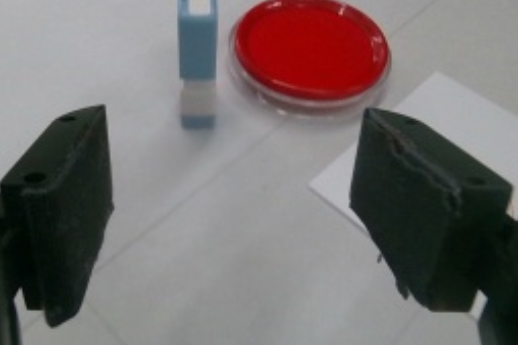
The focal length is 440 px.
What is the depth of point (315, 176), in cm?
19.0
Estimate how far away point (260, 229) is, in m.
0.176
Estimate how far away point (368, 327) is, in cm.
15.4
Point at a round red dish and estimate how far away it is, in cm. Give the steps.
Pixel: (311, 47)
Opposite edges: (235, 52), (388, 52)
Size in the image = 388 − 235 = 153 px
Physical size ≈ 7.5 cm
Distance from the camera = focal length × physical size ÷ size in the image = 440 × 7.5 ÷ 153 = 21.6 cm
